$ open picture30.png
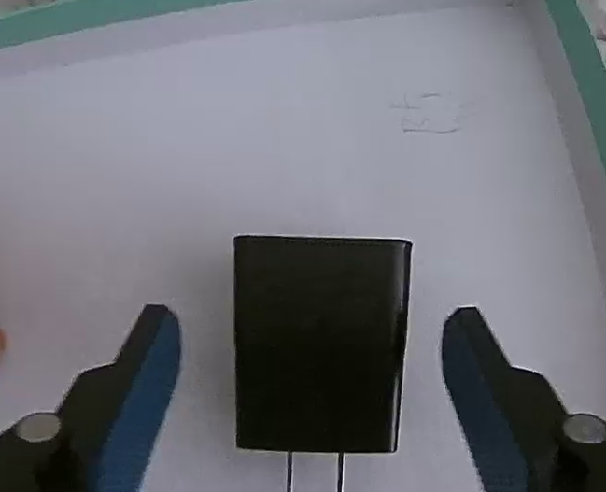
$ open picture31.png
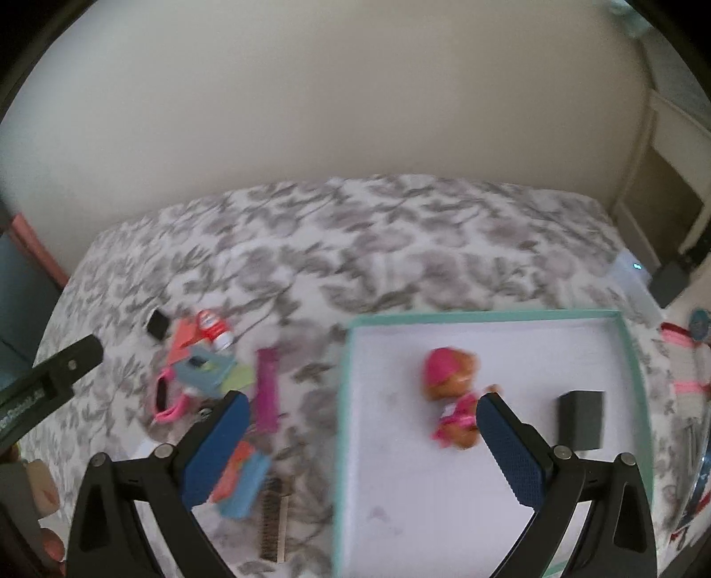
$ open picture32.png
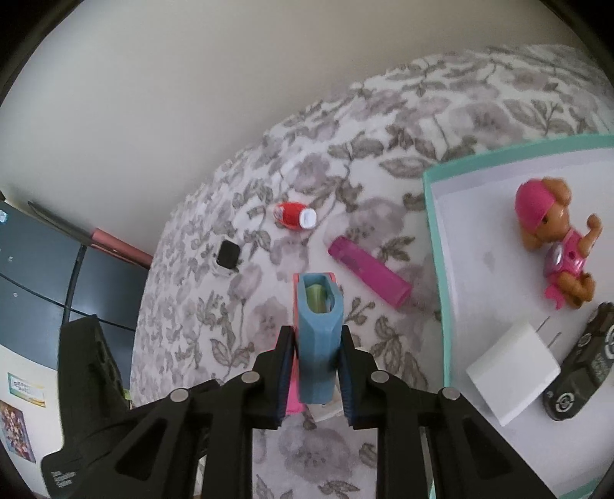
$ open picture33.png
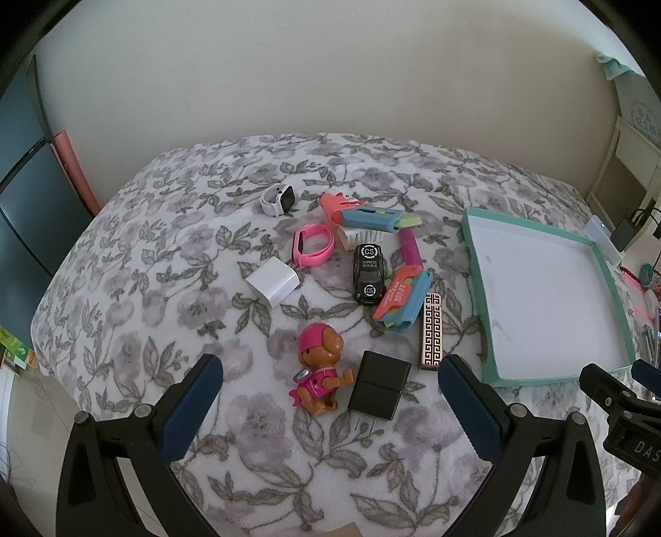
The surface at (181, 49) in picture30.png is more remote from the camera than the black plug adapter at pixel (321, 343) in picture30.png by 5 cm.
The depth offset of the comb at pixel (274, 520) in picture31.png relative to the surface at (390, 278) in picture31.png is -12 cm.
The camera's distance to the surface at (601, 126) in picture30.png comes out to 15 cm.
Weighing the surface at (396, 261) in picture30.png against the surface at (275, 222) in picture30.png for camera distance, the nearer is the surface at (396, 261) in picture30.png.
